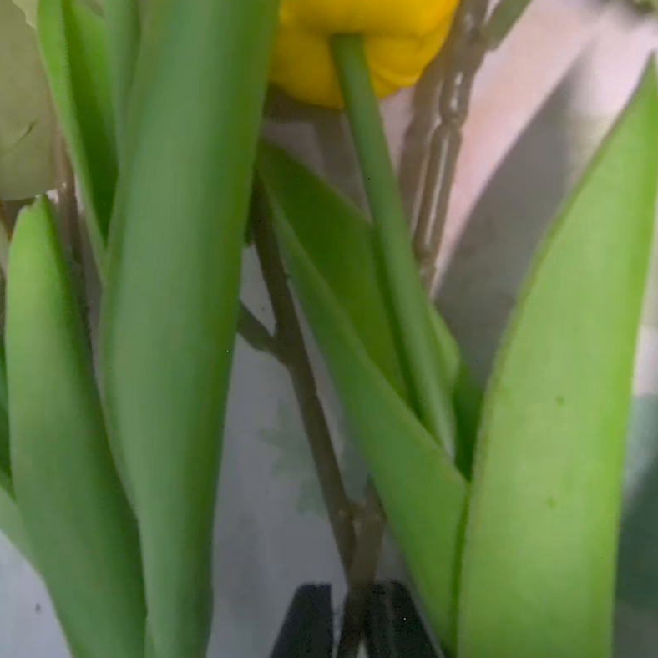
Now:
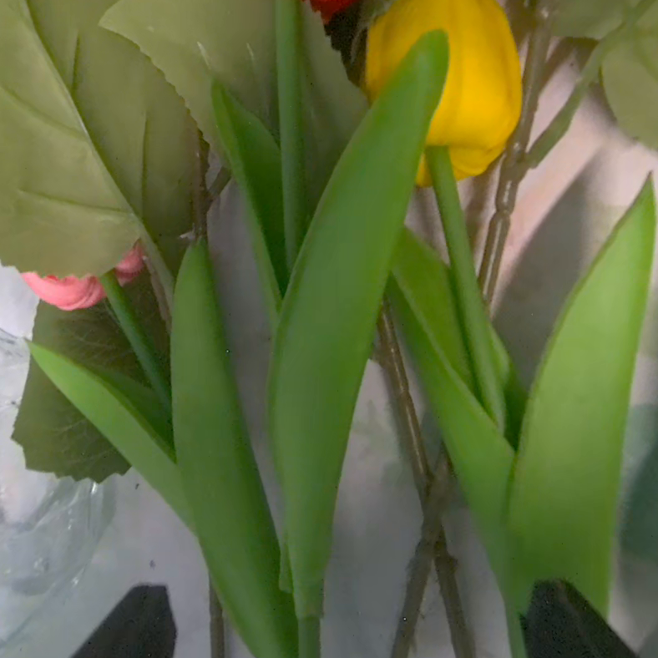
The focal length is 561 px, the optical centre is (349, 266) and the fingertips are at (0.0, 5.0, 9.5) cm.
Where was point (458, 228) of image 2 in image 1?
[383, 162]
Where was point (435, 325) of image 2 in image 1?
[347, 298]
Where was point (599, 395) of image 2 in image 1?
[586, 391]
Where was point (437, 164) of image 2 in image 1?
[348, 69]
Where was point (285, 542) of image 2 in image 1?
[151, 616]
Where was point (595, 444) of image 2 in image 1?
[583, 464]
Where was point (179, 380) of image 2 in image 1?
[15, 387]
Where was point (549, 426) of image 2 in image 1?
[515, 440]
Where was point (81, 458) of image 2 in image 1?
out of view
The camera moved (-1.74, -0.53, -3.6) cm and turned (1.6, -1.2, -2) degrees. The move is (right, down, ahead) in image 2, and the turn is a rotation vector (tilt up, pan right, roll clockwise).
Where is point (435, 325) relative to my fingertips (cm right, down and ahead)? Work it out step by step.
Same point in image 1: (347, 298)
Lens distortion: small
Without the rotation = (347, 298) rotated by (-1.6, 1.2, 2) degrees = (357, 314)
Parallax in x = 357 - 435 = -78 px
Pixels from centre = 357 - 349 = 8 px
Depth = (focal length * move right - pixels from centre * move ahead) / parallax = (561 * (-1.74) - 8 * (-3.6)) / (-78) = (-976.14 - (-28.8)) / (-78) = -947.34 / (-78) = 12.1 cm
Right of the camera = (x - centre x) * depth / focal length = (435 - 349) * 12.1 / 561 = 1.9 cm
Down from the camera = (y - centre y) * depth / focal length = (325 - 266) * 12.1 / 561 = 1.3 cm
Offset = (right, down, depth) - fingertips = (1.9, 1.3, 12.1) - (0.0, 5.0, 9.5) = (1.9, -3.7, 2.6) cm
If I closed now, would that point be between the fingertips? no
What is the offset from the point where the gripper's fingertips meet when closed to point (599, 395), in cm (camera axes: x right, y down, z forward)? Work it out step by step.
Same point in image 1: (586, 391)
Lens distortion: small, but non-square pixels can throw off triangulation
Estimated depth ≈ 10.6 cm
Right of the camera = (x - centre x) * depth / focal length = (599 - 349) * 10.6 / 561 = 4.7 cm
Down from the camera = (y - centre y) * depth / focal length = (395 - 266) * 10.6 / 561 = 2.4 cm
Offset = (right, down, depth) - fingertips = (4.7, 2.4, 10.6) - (0.0, 5.0, 9.5) = (4.7, -2.6, 1.1) cm
If I closed now, would that point be between the fingertips? no
